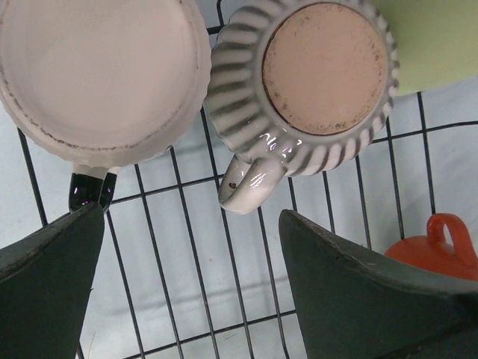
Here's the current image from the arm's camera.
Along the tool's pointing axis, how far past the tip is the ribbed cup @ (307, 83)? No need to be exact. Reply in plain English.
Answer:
Measured along the approach axis, the fingertips are short of the ribbed cup @ (307, 83) by 2 in.
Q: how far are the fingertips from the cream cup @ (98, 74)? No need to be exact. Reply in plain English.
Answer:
The Euclidean distance from the gripper fingertips to the cream cup @ (98, 74) is 3 in.
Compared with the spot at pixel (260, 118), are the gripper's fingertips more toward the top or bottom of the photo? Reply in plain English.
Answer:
The gripper's fingertips are closer to the bottom edge than the spot at pixel (260, 118).
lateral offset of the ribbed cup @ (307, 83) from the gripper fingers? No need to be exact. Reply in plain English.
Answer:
Measured sideways from the fingers, the position of the ribbed cup @ (307, 83) is 2 in to the right.
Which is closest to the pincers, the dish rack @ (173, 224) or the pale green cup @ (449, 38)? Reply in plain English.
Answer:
Between the dish rack @ (173, 224) and the pale green cup @ (449, 38), the closer to the fingers is the dish rack.
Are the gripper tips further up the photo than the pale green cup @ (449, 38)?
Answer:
No.
